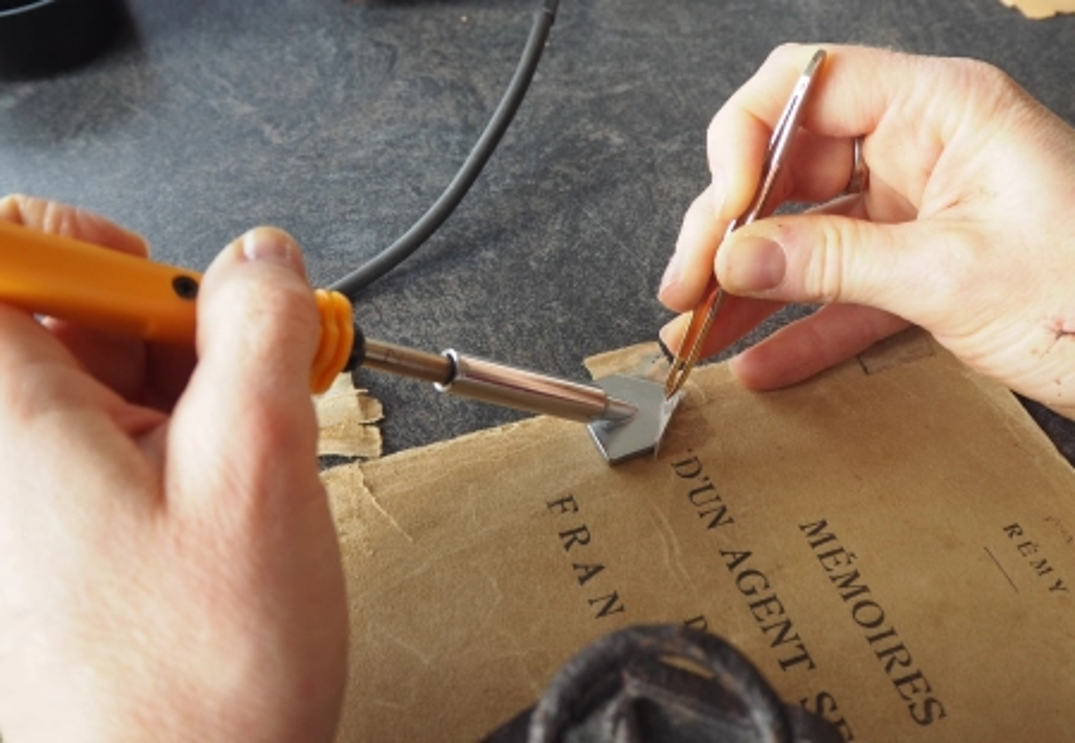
**How far from the camera would you say the metal shaft of tool is? Measure in millimetres.**
361

